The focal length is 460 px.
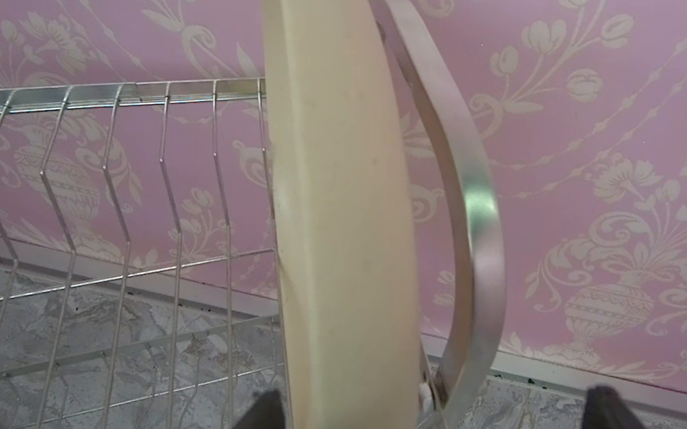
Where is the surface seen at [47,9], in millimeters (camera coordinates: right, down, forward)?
(-207, -140, 363)

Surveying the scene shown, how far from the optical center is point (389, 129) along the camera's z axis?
0.09 m

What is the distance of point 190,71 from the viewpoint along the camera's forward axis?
367 millimetres

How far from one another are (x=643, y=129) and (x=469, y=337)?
0.23m

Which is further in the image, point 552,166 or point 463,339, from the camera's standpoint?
point 552,166

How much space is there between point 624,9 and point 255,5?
0.755 feet

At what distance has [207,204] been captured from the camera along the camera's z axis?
1.591 ft

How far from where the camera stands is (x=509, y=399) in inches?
19.71

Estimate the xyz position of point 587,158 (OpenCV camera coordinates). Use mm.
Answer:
(179, -38, 313)

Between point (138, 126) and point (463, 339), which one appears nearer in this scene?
point (463, 339)

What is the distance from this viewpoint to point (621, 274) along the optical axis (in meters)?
0.40

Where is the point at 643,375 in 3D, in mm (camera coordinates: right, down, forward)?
(347, 175, 508)

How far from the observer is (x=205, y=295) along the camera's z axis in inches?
22.93

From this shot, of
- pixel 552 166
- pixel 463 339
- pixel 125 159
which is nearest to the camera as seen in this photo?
pixel 463 339

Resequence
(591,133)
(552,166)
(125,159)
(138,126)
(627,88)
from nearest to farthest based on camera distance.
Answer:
(627,88) → (591,133) → (552,166) → (138,126) → (125,159)

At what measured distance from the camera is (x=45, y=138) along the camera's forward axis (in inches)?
18.84

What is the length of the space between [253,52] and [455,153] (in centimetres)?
24.0

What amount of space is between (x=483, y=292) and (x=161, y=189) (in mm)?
414

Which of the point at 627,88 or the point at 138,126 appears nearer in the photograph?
the point at 627,88

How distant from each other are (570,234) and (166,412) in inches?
16.02

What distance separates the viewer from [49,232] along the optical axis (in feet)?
1.99

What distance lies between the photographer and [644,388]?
1.645ft

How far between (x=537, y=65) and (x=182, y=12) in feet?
0.79
